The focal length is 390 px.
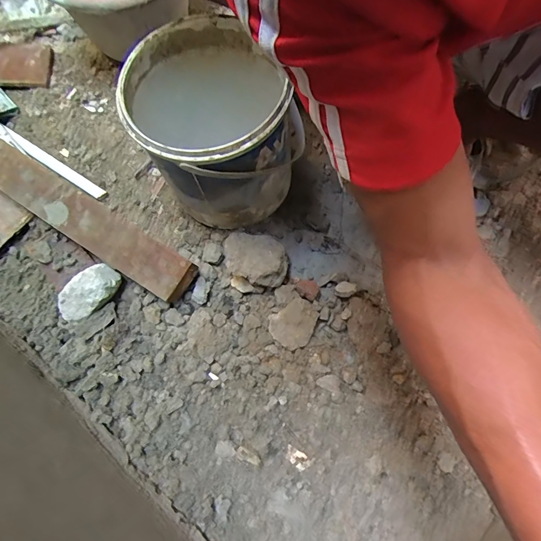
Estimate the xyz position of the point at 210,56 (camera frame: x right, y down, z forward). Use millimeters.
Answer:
(-71, -252, 459)

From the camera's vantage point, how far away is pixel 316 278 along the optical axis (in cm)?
53.9

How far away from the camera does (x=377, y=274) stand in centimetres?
53.4

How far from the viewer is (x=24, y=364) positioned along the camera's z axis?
453 mm

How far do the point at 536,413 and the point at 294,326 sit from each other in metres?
0.29

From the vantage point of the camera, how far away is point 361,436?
475 mm

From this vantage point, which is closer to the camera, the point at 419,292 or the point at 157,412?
the point at 419,292

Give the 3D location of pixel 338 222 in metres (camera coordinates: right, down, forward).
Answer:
(0.098, -0.069, 0.565)

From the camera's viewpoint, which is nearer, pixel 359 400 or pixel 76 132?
pixel 359 400

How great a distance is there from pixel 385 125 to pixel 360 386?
354mm

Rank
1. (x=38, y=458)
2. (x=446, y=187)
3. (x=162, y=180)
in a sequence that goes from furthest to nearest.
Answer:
(x=162, y=180)
(x=38, y=458)
(x=446, y=187)

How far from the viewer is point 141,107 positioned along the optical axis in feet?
1.43

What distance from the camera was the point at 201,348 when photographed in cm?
49.2

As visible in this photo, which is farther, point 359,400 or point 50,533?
point 359,400

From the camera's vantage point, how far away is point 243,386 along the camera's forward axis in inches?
18.92

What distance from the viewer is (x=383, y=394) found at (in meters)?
0.48

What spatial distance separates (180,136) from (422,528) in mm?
539

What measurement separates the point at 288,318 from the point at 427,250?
0.844 ft

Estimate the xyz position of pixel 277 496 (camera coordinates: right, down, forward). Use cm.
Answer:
(0.8, 26.8, 46.2)

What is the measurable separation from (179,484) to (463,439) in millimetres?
327

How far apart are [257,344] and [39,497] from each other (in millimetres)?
269

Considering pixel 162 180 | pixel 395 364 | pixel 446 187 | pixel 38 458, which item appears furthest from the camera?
pixel 162 180

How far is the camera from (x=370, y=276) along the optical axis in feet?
1.75
